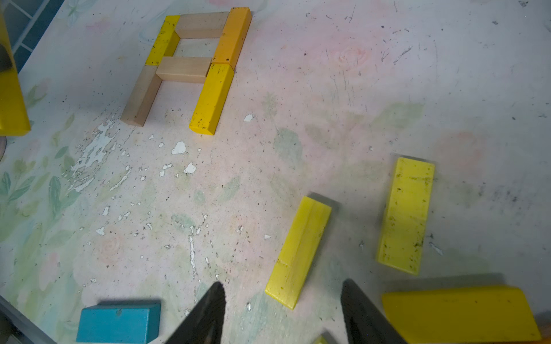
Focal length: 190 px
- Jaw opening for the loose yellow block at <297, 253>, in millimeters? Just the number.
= 29
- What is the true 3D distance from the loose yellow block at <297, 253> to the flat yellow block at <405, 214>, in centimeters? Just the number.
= 9.7
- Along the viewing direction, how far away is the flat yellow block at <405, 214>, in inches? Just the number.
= 6.5
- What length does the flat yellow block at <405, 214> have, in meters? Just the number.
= 0.090
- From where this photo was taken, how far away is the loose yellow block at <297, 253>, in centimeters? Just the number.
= 17.6
